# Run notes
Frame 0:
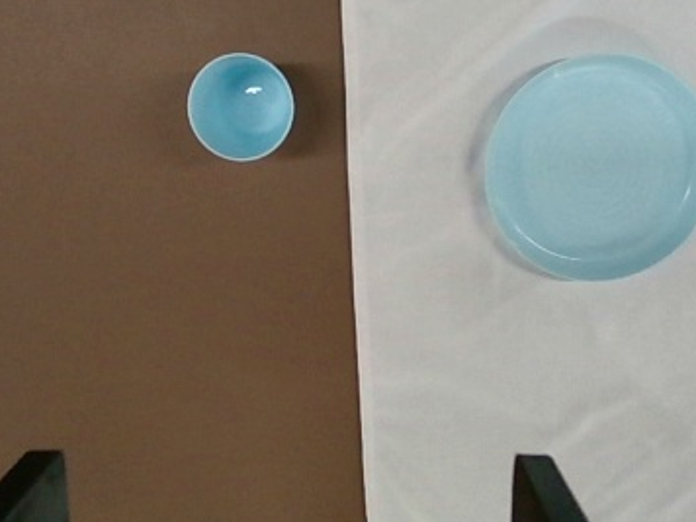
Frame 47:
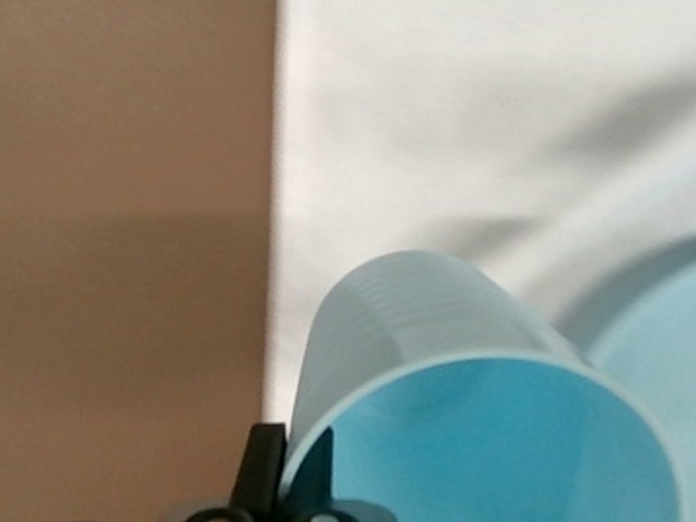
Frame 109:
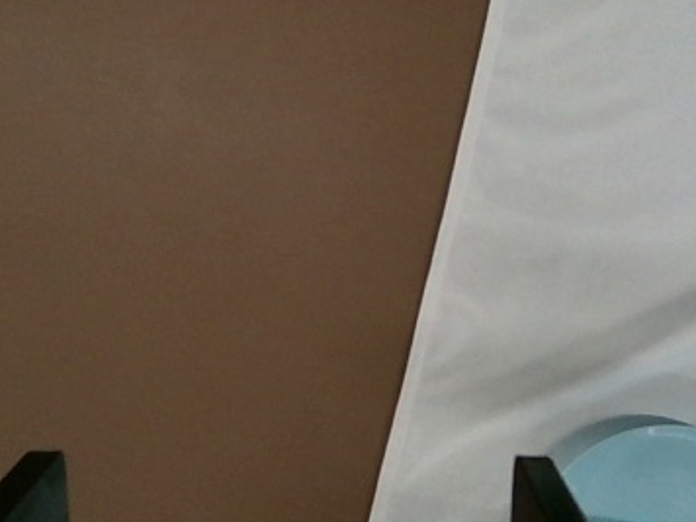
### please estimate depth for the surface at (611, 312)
Around 53.9 centimeters.

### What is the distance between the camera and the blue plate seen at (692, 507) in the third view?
Around 54.9 centimeters.

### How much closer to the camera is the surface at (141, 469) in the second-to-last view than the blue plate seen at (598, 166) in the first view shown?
30.3 centimeters.

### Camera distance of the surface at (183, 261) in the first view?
Around 65.3 centimeters.

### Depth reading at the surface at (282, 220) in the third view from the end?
Around 64.2 centimeters.

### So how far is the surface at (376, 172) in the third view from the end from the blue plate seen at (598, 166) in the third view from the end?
Around 18.3 centimeters.

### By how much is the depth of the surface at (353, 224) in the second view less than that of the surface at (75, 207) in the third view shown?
25.5 centimeters.

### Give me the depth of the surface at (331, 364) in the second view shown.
Around 16.0 centimeters.

